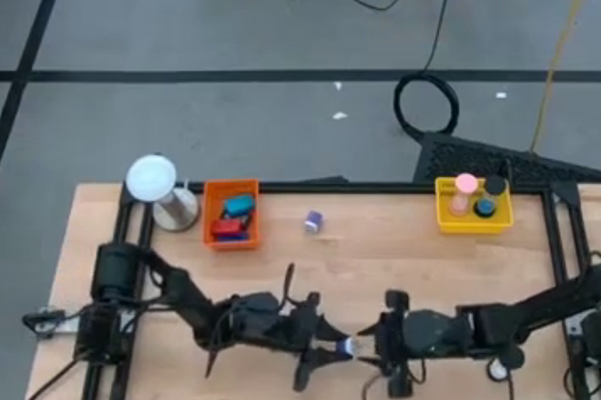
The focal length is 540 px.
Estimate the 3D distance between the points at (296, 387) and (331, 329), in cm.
12.5
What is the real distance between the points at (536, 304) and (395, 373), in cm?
25.7
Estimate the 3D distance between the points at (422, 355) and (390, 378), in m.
0.07
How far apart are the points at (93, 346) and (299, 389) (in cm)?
35.5
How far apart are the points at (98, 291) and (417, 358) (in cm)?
48.5
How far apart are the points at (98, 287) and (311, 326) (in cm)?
34.4
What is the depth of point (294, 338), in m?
0.92
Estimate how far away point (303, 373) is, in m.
0.91
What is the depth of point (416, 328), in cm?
78.3
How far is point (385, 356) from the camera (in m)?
0.82
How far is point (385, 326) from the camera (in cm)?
83.0
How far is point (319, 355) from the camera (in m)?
0.94
